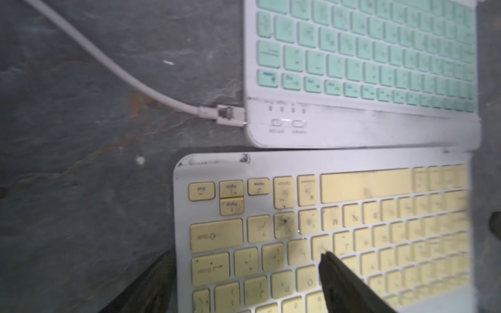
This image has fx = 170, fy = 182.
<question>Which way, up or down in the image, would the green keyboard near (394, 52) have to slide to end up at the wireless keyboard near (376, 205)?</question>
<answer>Down.</answer>
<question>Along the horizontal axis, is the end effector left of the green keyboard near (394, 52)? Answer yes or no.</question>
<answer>Yes.</answer>
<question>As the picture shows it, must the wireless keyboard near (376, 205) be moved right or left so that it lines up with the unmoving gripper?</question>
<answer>Left.</answer>
